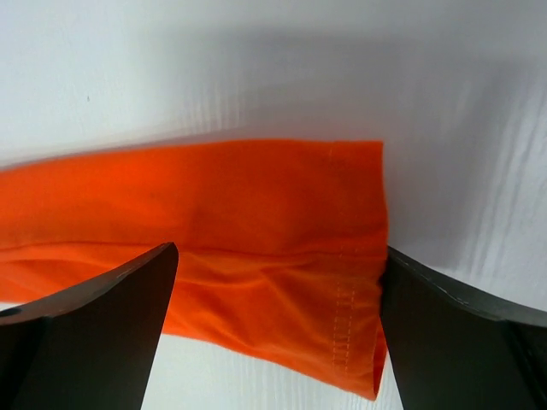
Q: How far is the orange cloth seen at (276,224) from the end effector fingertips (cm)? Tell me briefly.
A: Approximately 1.3 cm.
